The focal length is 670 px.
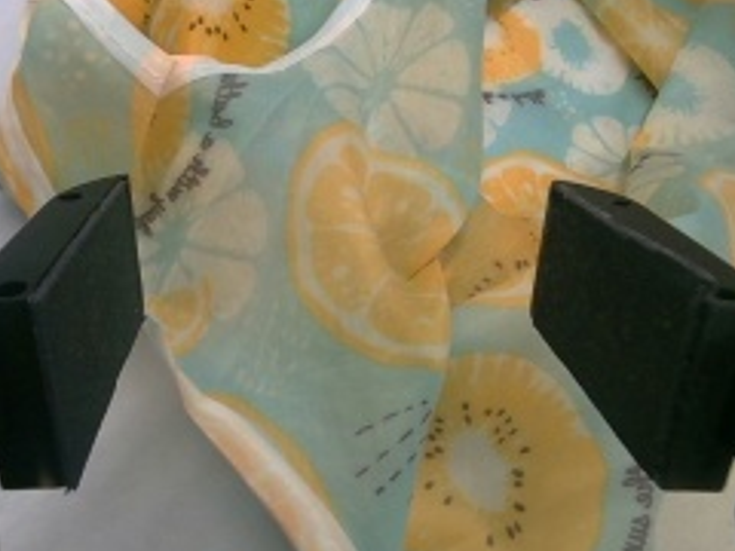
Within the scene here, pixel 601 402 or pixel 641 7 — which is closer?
pixel 601 402

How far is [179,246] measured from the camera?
0.396 ft

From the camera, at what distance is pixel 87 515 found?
0.414ft

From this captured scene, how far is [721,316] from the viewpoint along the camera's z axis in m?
0.08

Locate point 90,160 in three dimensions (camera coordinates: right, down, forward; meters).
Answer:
(-0.054, -0.022, 0.123)

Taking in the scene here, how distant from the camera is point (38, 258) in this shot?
7.4 centimetres

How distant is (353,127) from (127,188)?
5.1 centimetres

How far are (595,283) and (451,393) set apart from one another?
0.05m

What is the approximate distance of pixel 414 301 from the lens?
0.12 m

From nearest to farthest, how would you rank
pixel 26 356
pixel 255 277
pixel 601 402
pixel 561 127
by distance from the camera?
pixel 26 356 < pixel 601 402 < pixel 255 277 < pixel 561 127

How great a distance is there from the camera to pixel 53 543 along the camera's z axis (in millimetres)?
122

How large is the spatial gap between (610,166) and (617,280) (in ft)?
0.44

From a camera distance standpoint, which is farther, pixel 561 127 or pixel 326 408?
pixel 561 127

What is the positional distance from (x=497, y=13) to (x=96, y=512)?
0.20m

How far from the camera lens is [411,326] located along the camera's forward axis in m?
0.12

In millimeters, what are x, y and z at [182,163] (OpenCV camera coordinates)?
(-35, -21, 121)

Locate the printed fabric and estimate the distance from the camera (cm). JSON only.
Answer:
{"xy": [442, 255], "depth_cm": 14.4}

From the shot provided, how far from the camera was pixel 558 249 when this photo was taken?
105 millimetres
